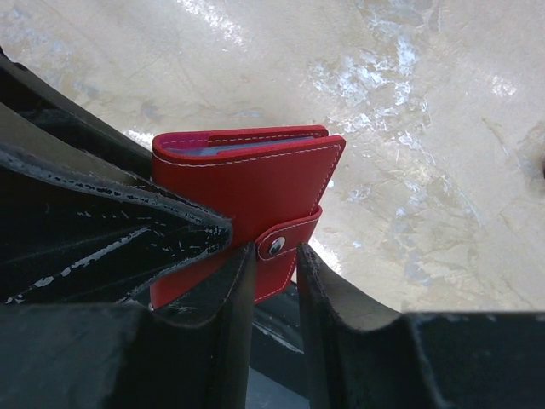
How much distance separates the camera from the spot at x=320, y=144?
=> The camera is 12.7 cm from the spot at x=320, y=144.
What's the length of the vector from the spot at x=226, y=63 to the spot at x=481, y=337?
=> About 31.1 cm apart.
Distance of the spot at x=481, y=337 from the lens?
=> That's 3.2 cm.
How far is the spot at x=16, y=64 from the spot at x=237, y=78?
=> I get 23.3 cm.
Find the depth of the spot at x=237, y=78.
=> Estimated at 30.3 cm.
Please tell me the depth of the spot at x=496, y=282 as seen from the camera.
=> Roughly 35.1 cm.
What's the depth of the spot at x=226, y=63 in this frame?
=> Around 30.0 cm.
